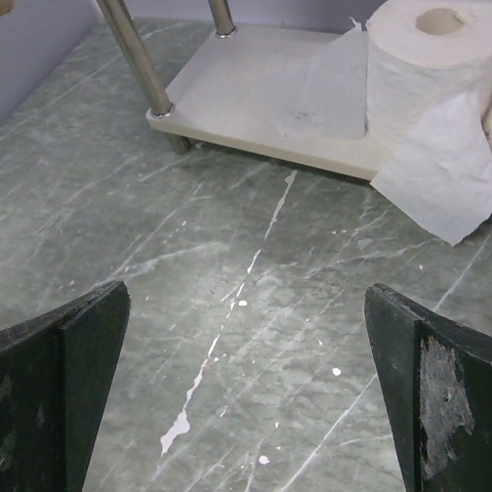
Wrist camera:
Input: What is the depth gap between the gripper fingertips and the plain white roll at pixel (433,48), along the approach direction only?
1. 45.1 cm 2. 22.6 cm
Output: 2
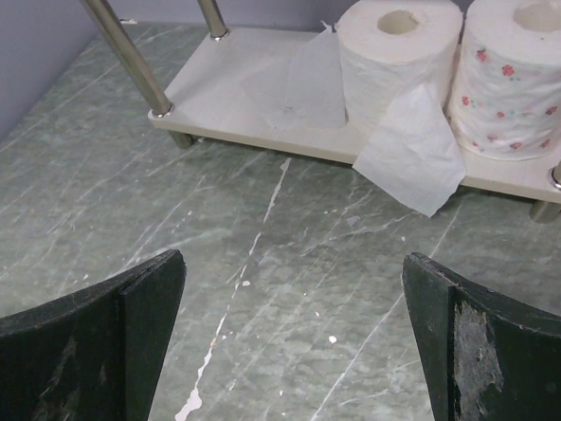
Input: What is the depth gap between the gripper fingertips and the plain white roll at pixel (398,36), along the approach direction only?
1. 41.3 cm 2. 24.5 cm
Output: 2
